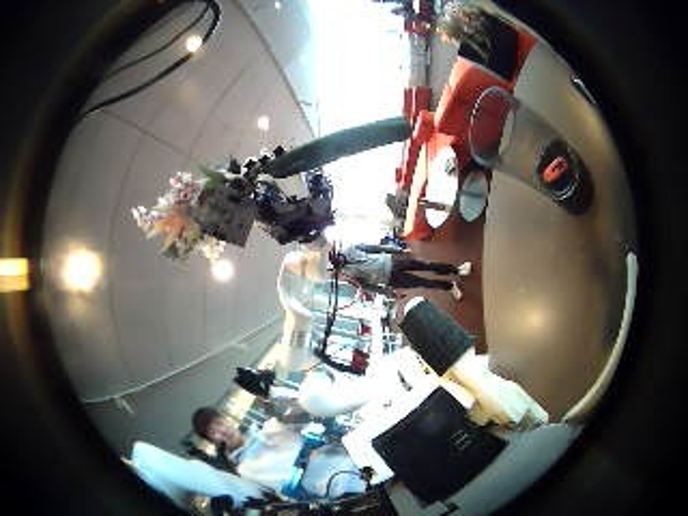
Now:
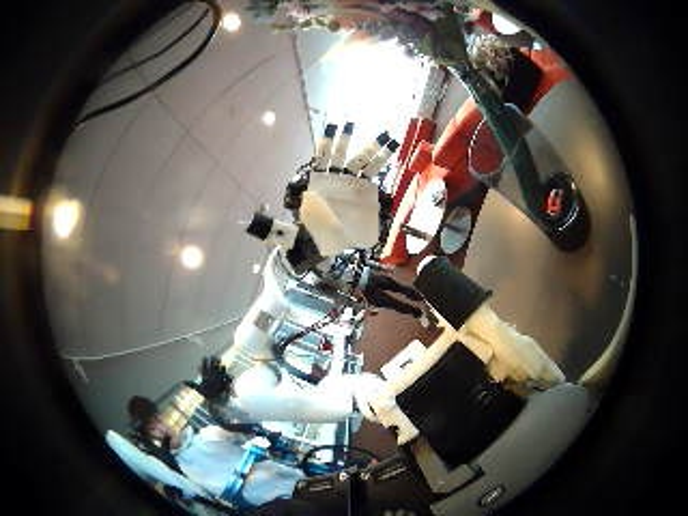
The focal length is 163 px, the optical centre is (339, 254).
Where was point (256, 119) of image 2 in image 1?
[252, 127]
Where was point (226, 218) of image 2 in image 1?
hidden
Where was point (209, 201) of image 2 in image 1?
hidden
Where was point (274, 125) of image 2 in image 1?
[271, 129]
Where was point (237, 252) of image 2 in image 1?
[264, 257]
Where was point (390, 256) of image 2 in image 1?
[412, 233]
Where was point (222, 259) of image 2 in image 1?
[252, 266]
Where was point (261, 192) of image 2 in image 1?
hidden
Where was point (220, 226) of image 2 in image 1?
hidden
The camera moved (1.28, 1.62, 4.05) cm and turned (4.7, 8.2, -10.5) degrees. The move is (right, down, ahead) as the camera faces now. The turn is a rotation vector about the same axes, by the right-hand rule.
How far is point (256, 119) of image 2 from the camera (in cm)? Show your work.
In image 1: (252, 127)
Lens distortion: too large to triangulate
Depth by eye ≈ 184.4 cm
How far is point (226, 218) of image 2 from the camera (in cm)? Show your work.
In image 1: hidden, so can't triangulate
Depth by eye ≈ 203.2 cm
